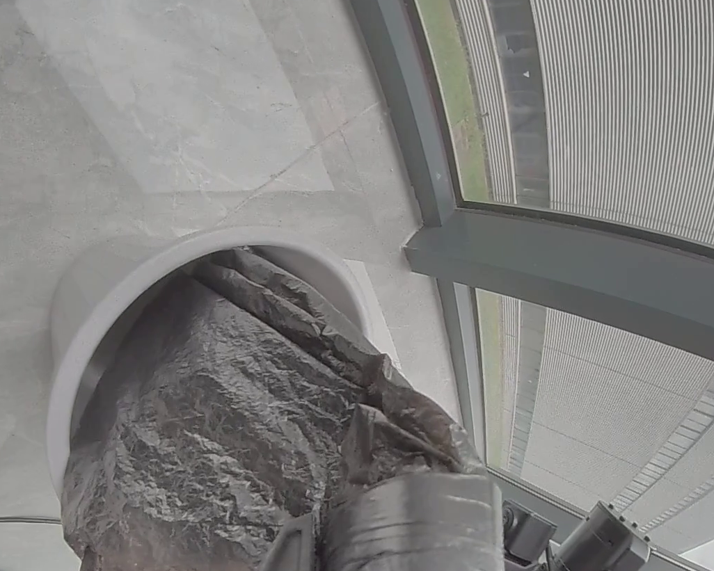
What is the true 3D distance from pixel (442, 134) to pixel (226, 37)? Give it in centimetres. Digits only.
41.5
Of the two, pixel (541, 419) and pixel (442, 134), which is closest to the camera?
pixel (442, 134)
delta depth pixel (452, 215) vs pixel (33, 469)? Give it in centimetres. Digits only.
46.5
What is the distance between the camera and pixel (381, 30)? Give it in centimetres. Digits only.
49.3
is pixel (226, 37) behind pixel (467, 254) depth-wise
Nope.
